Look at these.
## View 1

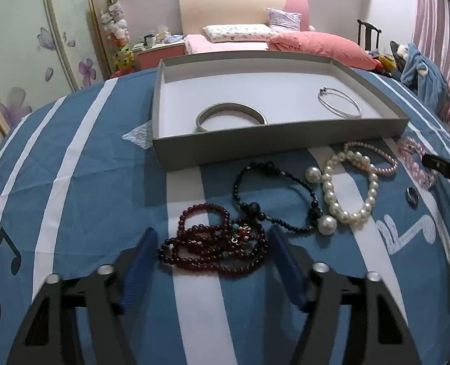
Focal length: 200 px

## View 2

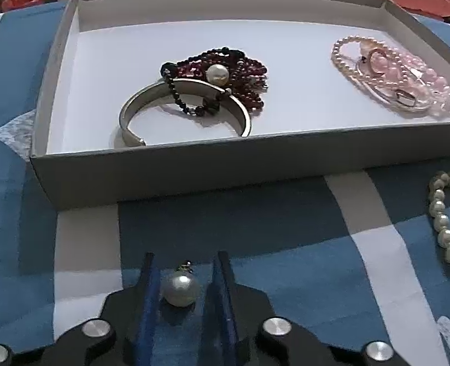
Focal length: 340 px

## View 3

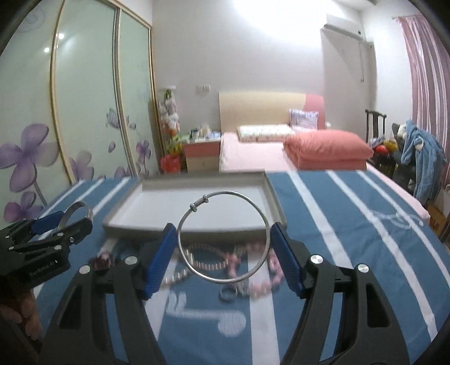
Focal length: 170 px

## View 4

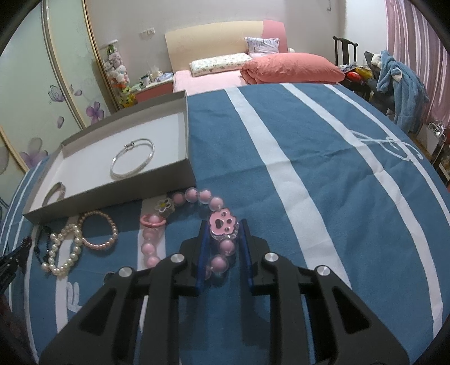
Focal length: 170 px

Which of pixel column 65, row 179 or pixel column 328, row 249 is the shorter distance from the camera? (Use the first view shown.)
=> Pixel column 328, row 249 is nearer.
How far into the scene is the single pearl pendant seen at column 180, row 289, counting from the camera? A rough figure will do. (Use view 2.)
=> The camera is 5 inches from the single pearl pendant seen at column 180, row 289.
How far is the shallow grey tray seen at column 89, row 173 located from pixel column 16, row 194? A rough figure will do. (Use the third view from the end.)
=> I get 2 inches.
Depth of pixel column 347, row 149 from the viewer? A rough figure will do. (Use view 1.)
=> Depth: 7 inches.
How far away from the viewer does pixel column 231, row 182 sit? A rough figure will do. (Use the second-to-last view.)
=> That's 17 inches.
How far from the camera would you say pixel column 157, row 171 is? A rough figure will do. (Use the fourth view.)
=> 6 inches from the camera.
